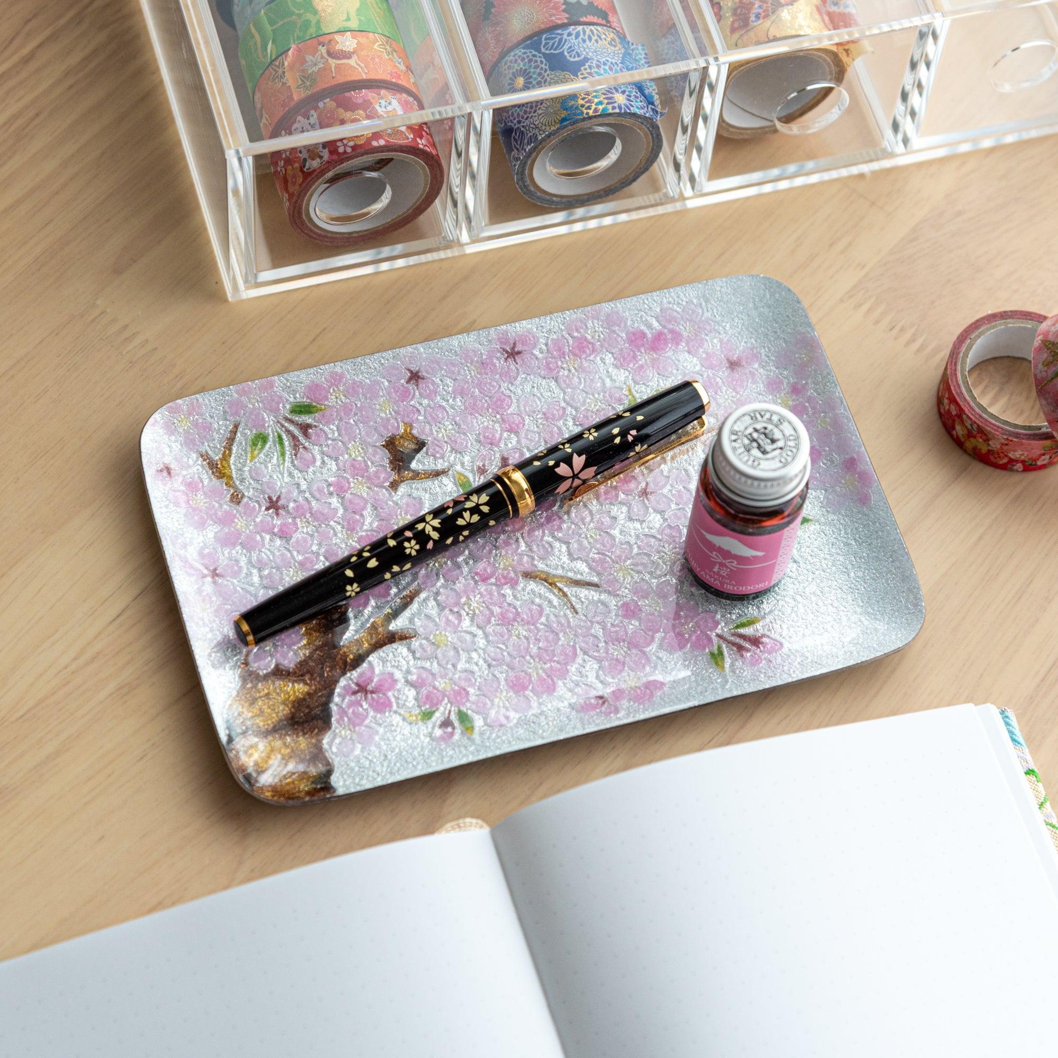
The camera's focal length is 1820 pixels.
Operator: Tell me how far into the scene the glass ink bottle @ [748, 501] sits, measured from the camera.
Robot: Somewhere near 40 centimetres.
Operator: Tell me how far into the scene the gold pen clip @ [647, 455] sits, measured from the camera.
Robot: Somewhere near 46 centimetres.
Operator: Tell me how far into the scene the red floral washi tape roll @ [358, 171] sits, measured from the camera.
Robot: Somewhere near 46 centimetres.
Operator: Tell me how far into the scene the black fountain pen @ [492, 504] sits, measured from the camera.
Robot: Somewhere near 44 centimetres.
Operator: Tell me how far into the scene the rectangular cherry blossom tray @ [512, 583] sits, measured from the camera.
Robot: Somewhere near 45 centimetres.
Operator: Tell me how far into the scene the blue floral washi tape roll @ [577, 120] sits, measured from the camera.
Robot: Somewhere near 46 centimetres.
